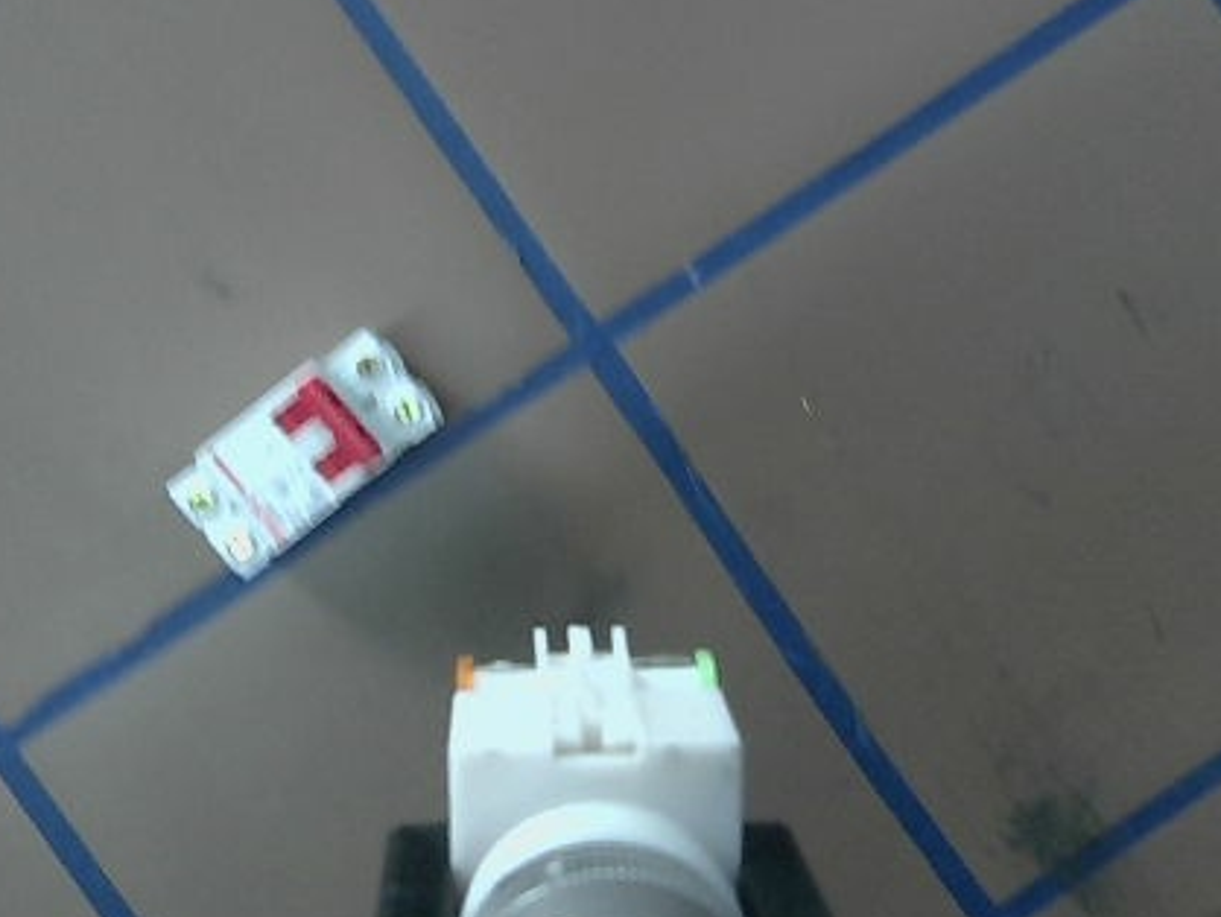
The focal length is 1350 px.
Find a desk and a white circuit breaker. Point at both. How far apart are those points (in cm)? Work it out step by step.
Desk: pixel (942, 74), depth ≈ 44.7 cm
White circuit breaker: pixel (305, 448), depth ≈ 37.8 cm
Gap in the image plane ≈ 23.6 cm
Depth gap = 44.7 - 37.8 = 6.9 cm
Straight-line distance = sqrt(gap in the image plane^2 + depth gap^2) = sqrt(23.6^2 + 6.9^2) = 24.6 cm
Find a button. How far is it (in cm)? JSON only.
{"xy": [597, 842], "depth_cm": 13.1}
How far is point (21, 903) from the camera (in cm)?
45.0
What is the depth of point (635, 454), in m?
0.449
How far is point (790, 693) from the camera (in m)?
0.452
